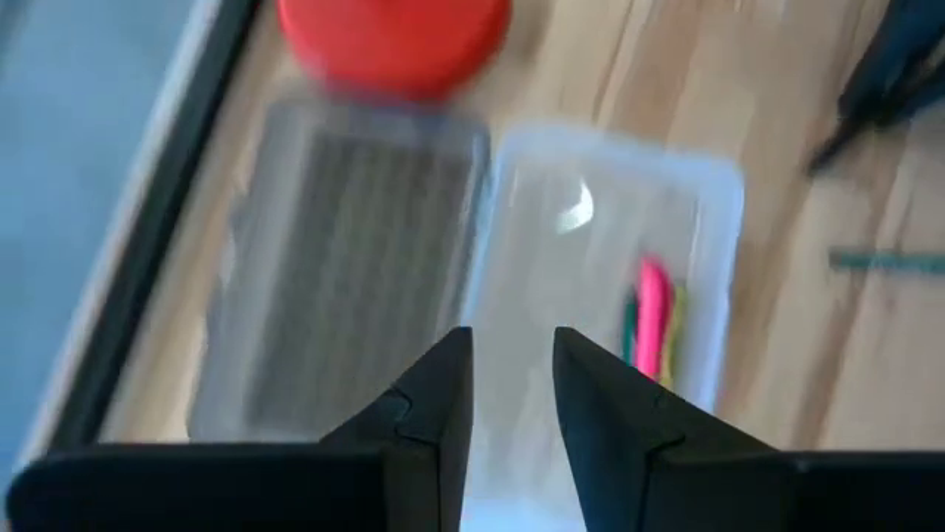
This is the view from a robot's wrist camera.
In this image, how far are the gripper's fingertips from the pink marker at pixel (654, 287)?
roughly 0.183m
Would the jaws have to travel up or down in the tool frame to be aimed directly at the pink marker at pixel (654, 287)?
down
